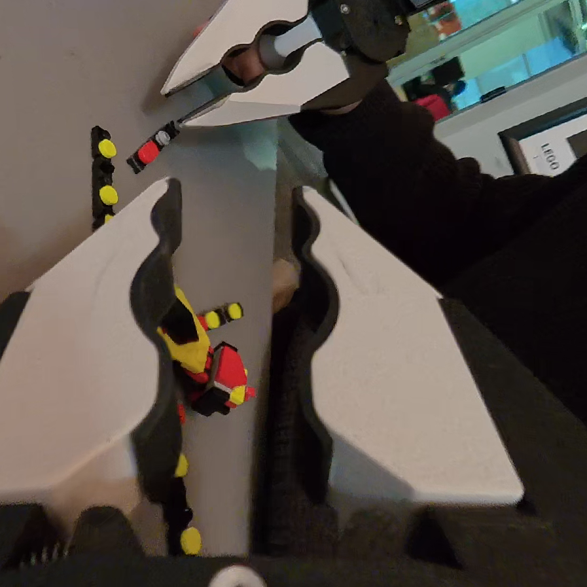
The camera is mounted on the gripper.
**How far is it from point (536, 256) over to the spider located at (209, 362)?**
approximately 0.206 m

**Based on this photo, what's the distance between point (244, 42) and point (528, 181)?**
approximately 0.285 m

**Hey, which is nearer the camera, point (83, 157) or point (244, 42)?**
point (83, 157)

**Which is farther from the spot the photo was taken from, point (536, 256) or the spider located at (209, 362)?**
point (536, 256)

